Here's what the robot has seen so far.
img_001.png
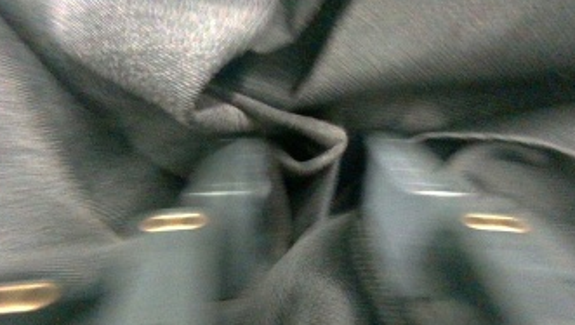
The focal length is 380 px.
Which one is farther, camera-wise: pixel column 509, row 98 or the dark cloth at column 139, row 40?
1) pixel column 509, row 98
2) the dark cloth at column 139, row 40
1
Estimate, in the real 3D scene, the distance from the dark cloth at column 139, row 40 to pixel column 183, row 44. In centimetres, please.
1.2 cm
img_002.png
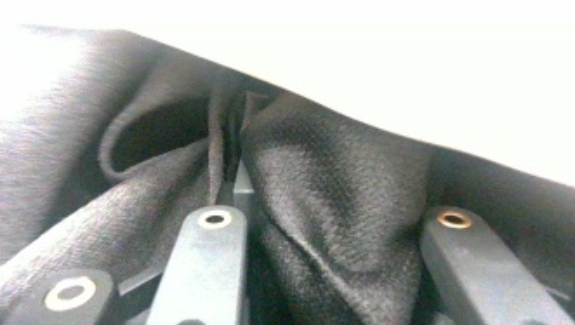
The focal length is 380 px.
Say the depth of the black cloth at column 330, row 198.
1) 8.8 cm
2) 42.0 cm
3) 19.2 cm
1
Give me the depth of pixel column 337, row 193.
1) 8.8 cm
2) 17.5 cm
1
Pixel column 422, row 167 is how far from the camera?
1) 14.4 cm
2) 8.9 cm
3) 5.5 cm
2
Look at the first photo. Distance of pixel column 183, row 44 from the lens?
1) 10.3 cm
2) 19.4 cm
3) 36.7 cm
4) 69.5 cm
1
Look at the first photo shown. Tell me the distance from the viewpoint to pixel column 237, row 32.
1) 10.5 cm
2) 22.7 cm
1
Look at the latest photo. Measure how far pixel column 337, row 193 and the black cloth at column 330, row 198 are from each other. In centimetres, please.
0.2 cm
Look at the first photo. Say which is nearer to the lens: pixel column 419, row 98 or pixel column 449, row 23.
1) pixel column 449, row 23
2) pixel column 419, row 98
1
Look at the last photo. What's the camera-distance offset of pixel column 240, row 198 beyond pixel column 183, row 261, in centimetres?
2.3 cm
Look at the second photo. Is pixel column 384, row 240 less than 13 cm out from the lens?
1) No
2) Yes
2
